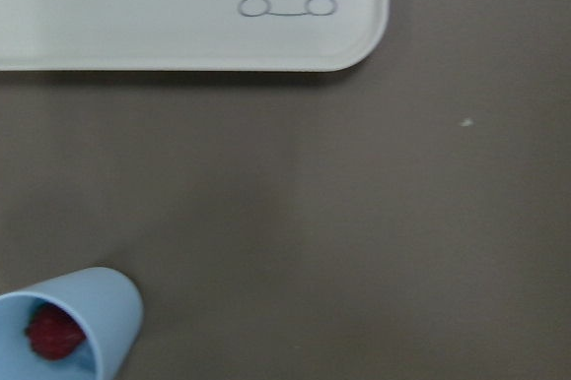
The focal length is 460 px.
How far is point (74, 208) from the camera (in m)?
0.302
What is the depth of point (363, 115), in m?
0.282
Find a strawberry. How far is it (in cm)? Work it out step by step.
Location: (54, 335)
Opposite edges: (32, 315), (72, 352)
Apparent size = sqrt((72 - 32)^2 + (352 - 315)^2) = 54 px
Actual size ≈ 3.2 cm
Depth = focal length * actual size / apparent size = 460 * 3.2 / 54 = 27.3 cm
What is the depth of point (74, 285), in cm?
24.6
